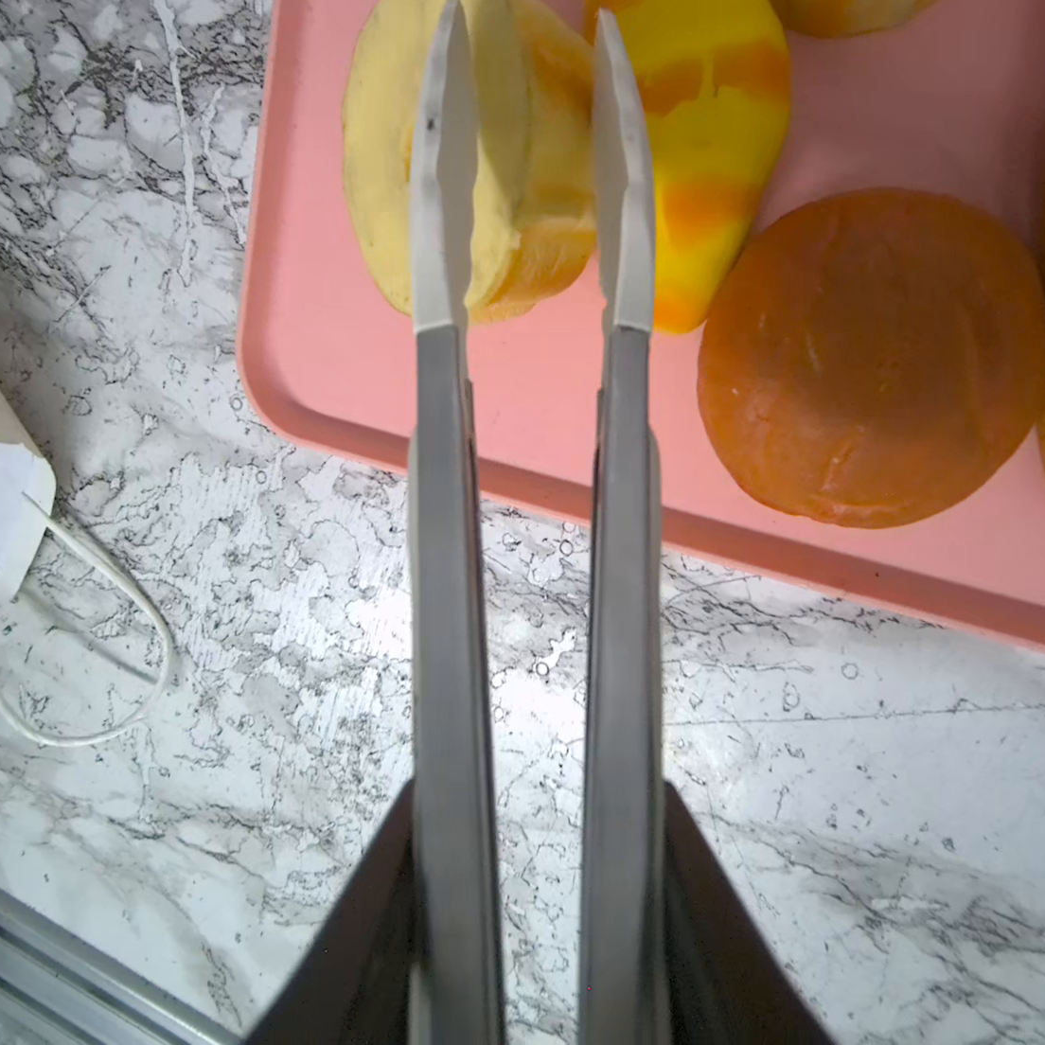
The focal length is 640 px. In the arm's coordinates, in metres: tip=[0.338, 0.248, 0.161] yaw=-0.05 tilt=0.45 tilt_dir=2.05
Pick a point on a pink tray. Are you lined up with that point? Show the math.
Pink tray: pixel (927, 104)
Going straight down, the gripper lands at: (536, 818)
Gap right in the image ≈ 0.091 m
Gap up in the image ≈ 0.144 m
Image right, in the arm's axes = (cos(yaw), sin(yaw)) = (cos(-0.05), sin(-0.05)) = (0.999, -0.050)
Image up, in the arm's axes = (-sin(yaw), cos(yaw)) = (0.050, 0.999)
Move = gap right · image right + gap up · image up = 0.091 · (0.999, -0.050) + 0.144 · (0.050, 0.999) = (0.098, 0.139) m
New position = tip + move = (0.338, 0.248) + (0.098, 0.139) = (0.436, 0.387) m
Length of the move = √(0.098² + 0.139²) = 0.170 m
Lined up (within 0.02 m)? 0.170 ≥ 0.02, so no
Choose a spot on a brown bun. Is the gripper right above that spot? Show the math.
Brown bun: pixel (876, 337)
Going straight down, the gripper lands at: (536, 818)
Gap right in the image ≈ 0.067 m
Gap up in the image ≈ 0.073 m
Image right, in the arm's axes = (cos(yaw), sin(yaw)) = (cos(-0.05), sin(-0.05)) = (0.999, -0.050)
Image up, in the arm's axes = (-sin(yaw), cos(yaw)) = (0.050, 0.999)
Move = gap right · image right + gap up · image up = 0.067 · (0.999, -0.050) + 0.073 · (0.050, 0.999) = (0.071, 0.070) m
New position = tip + move = (0.338, 0.248) + (0.071, 0.070) = (0.409, 0.318) m
Length of the move = √(0.071² + 0.070²) = 0.100 m
Lined up (within 0.02 m)? 0.100 ≥ 0.02, so no
